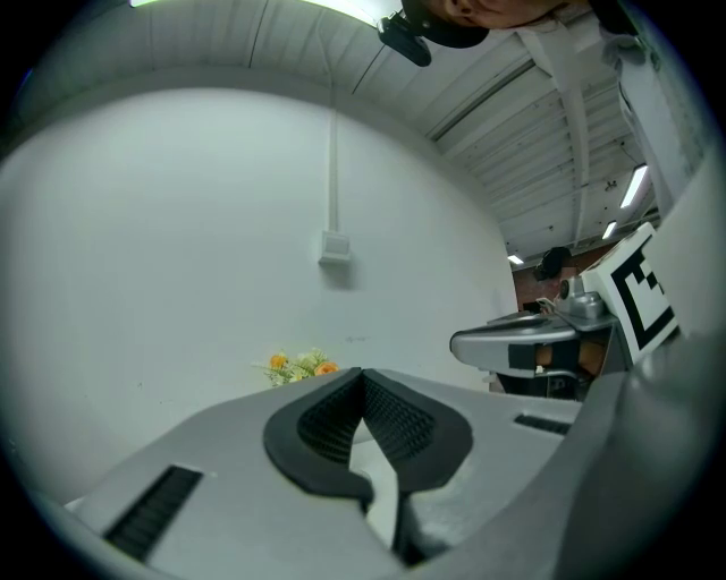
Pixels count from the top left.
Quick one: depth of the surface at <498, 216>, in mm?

About 2244 mm

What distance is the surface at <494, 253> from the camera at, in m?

About 1.218 m

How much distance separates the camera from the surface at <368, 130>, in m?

About 0.745 m

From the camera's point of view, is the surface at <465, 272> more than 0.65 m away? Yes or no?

Yes

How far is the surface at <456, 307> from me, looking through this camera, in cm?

About 74.7 cm

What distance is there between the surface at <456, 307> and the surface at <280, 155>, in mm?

About 946 mm

